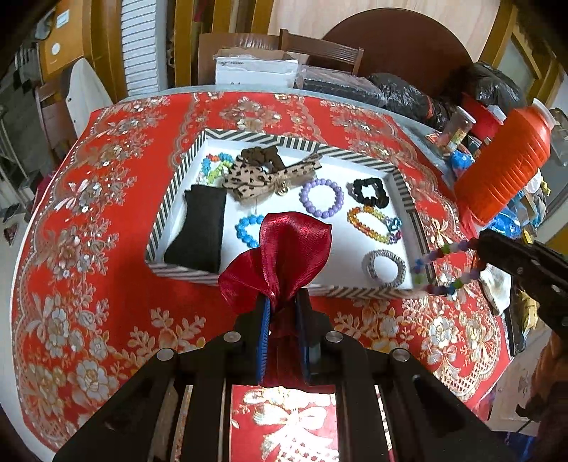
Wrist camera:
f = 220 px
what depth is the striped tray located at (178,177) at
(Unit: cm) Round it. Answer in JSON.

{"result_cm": 24}

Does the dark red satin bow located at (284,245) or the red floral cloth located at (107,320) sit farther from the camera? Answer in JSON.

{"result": "red floral cloth"}

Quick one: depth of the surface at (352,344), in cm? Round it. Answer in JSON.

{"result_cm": 7}

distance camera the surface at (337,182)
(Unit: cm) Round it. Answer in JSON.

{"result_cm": 33}

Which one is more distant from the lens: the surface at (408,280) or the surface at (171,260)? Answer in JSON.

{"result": "surface at (408,280)"}

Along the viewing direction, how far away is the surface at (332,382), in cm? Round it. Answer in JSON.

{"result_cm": 7}

